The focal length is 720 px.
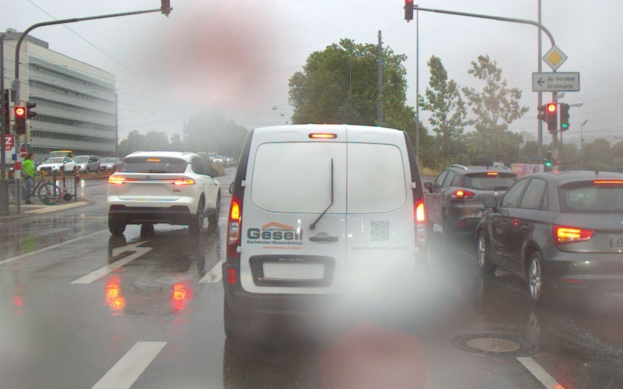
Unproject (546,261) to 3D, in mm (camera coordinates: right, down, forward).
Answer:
(2391, 656, 7275)

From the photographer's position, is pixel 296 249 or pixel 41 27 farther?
pixel 41 27

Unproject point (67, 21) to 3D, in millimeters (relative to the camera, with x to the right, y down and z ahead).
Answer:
(-7688, -5193, 22927)

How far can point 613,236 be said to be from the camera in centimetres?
720

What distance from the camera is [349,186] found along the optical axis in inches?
228

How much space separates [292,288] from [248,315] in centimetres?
40

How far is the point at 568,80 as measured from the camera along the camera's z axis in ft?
74.3

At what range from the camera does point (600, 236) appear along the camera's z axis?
720cm

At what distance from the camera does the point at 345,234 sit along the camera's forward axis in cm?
576

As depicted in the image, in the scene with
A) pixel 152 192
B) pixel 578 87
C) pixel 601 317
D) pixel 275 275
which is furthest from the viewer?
pixel 578 87

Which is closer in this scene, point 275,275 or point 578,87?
point 275,275

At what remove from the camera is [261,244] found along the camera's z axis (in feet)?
19.0

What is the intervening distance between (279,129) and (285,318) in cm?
144

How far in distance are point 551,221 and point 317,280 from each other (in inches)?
118

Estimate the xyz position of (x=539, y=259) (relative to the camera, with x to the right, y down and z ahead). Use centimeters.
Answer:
(249, 68, 781)

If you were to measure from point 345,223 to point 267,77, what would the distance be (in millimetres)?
1269

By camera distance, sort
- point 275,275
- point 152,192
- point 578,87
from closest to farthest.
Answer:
1. point 275,275
2. point 152,192
3. point 578,87

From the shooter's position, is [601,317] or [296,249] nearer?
[296,249]

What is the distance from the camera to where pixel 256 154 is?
19.1 ft

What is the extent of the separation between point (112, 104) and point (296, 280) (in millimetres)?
9574

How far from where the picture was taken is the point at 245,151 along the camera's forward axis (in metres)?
5.84

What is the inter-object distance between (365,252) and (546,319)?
2491 millimetres

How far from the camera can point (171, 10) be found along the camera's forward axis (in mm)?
22880
